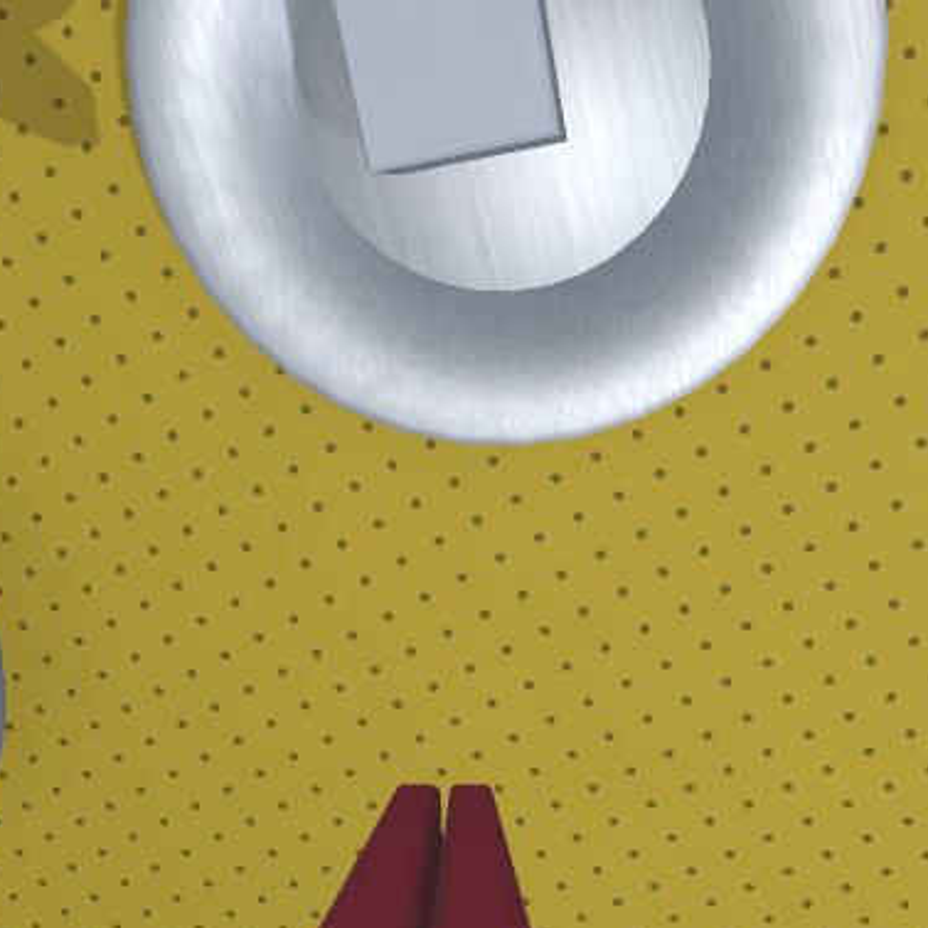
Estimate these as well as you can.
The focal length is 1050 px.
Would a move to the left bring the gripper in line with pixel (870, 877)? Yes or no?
No
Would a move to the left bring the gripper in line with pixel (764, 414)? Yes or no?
No
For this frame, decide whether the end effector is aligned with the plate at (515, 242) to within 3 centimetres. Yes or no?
No
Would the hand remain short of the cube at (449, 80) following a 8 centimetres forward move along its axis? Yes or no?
Yes
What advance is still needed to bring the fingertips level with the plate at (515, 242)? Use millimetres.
233 millimetres
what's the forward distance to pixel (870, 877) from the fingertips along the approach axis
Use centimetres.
22.2 centimetres
